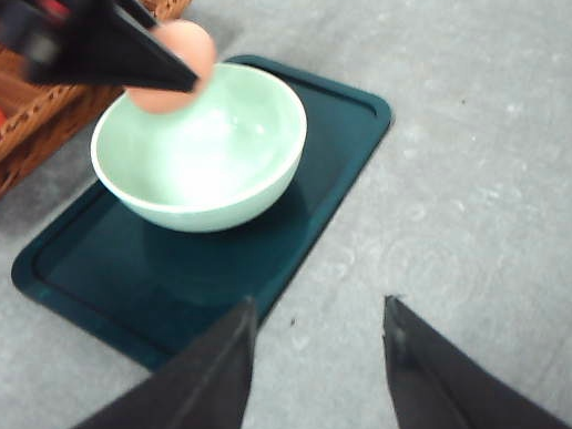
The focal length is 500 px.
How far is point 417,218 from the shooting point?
1.128 feet

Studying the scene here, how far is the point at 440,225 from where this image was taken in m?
0.339

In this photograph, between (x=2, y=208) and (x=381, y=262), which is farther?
(x=2, y=208)

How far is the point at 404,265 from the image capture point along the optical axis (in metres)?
0.323

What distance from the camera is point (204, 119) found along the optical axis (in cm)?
36.7

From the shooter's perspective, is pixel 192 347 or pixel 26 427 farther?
pixel 26 427

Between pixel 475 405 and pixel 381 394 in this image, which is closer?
pixel 475 405

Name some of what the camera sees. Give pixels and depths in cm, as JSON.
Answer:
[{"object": "bowl", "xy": [203, 156], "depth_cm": 36.7}]

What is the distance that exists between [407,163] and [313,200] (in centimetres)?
8.1

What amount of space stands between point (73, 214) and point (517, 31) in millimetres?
420

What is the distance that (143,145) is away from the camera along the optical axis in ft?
1.149

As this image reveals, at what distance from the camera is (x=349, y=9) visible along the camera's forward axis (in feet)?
1.644

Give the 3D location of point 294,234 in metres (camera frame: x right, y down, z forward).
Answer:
(0.006, 0.013, 0.338)

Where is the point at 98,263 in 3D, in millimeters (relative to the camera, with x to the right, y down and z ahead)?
(-121, 31, 335)

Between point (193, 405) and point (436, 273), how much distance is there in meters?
0.262

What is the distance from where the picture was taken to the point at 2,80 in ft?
1.483

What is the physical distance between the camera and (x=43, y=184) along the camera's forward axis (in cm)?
38.4

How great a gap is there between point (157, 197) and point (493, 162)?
24.6cm
